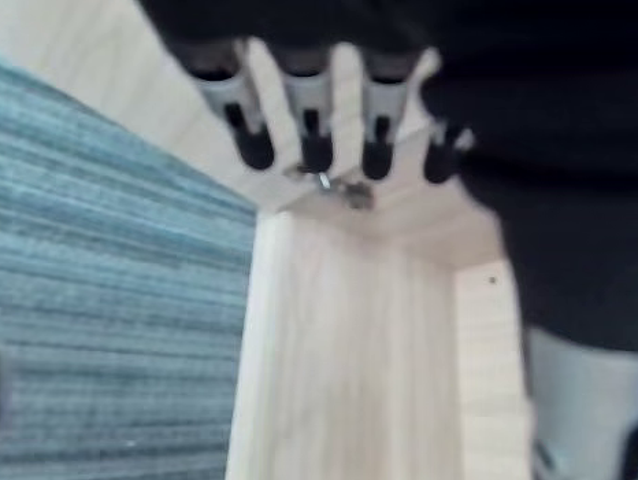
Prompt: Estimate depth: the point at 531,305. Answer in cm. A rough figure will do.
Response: roughly 6 cm

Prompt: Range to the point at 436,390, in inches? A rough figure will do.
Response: roughly 24 in

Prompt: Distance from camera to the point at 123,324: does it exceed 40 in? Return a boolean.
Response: false

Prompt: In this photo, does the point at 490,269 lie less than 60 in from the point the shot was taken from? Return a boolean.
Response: true

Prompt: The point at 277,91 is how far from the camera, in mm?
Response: roughly 338 mm

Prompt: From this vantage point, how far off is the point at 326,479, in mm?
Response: roughly 472 mm

